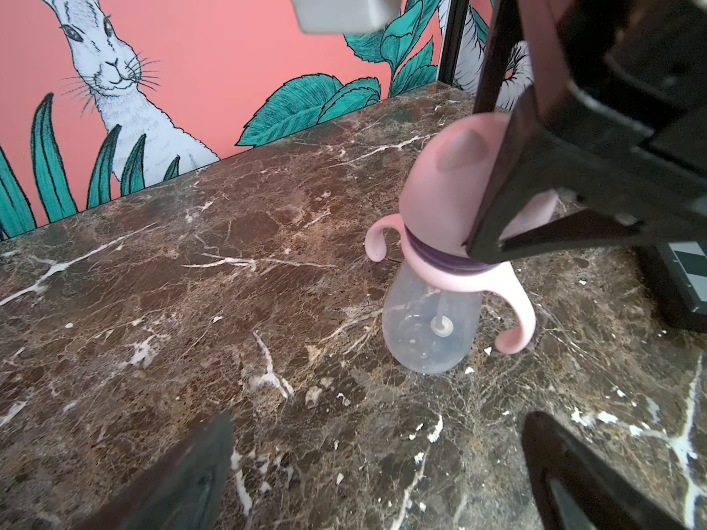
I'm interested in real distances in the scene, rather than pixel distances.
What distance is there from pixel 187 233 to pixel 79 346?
14.5cm

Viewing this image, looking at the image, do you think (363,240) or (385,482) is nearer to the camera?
(385,482)

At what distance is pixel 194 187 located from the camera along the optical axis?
43.2 centimetres

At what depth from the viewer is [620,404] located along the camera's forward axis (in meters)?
0.239

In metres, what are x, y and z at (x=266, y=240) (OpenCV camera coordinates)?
(-0.104, -0.028, 0.367)

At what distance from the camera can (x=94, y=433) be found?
24.3 centimetres

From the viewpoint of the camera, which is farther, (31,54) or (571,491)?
(31,54)

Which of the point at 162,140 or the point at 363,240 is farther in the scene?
the point at 162,140

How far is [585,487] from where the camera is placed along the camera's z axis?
0.064 meters

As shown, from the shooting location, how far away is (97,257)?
354 mm

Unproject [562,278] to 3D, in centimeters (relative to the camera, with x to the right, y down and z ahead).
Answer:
(23.6, 1.4, 32.0)

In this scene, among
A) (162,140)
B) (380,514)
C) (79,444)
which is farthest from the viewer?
(162,140)

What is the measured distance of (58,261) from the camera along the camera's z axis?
0.352 meters

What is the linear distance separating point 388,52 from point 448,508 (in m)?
0.709

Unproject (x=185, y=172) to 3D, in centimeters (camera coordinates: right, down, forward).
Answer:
(-26.8, -14.1, 49.4)

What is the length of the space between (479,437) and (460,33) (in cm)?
78.8

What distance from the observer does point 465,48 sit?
0.679 m

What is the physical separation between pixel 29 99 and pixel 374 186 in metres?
0.405

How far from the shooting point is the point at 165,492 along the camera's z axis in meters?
0.072

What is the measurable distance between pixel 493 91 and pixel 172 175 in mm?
496

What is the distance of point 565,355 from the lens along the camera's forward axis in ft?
0.874

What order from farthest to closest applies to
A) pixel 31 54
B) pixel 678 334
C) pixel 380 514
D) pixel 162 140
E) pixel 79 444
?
1. pixel 162 140
2. pixel 31 54
3. pixel 678 334
4. pixel 79 444
5. pixel 380 514

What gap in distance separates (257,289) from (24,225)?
0.339m
